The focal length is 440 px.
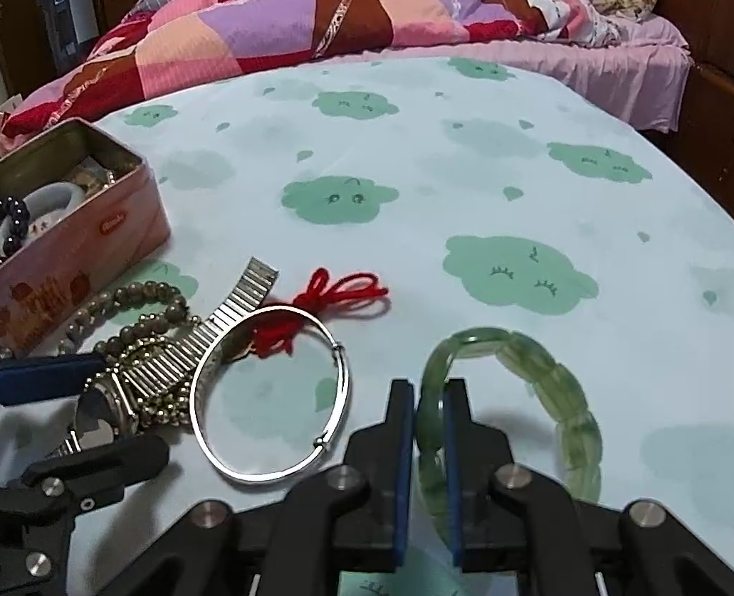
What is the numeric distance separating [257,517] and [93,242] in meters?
0.178

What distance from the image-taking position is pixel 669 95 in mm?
1050

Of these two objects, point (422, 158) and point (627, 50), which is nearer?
point (422, 158)

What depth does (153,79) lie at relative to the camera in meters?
0.734

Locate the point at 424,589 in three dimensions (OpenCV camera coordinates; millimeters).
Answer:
(14, 86, 107)

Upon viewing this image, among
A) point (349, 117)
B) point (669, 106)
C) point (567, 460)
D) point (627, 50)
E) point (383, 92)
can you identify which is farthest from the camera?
point (669, 106)

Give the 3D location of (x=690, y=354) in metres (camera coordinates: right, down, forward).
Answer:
(0.135, 0.026, 0.146)

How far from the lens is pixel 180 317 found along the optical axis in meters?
0.181

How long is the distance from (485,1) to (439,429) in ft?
4.051

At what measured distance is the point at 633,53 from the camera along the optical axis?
98.0 centimetres

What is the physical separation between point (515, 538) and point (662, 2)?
1.826 m

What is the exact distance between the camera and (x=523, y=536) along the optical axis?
0.065 m

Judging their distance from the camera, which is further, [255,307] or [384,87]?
[384,87]

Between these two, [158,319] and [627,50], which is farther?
[627,50]

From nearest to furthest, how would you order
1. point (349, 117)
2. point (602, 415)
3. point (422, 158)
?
point (602, 415) < point (422, 158) < point (349, 117)

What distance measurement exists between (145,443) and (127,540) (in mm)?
39

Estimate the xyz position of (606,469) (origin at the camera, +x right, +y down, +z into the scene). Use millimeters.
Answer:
(79, 60, 124)

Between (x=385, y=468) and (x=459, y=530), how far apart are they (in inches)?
0.84

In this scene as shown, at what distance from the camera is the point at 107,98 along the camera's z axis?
0.716 meters

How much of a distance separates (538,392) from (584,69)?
1167 mm

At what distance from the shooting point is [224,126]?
12.26 inches

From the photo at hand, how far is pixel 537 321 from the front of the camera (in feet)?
0.561

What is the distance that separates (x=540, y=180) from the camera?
235 millimetres
